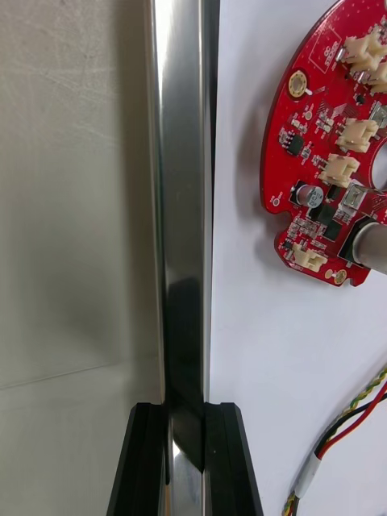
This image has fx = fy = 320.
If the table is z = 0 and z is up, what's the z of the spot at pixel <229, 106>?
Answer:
about 0.0 centimeters
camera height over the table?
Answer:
about 10.1 centimeters
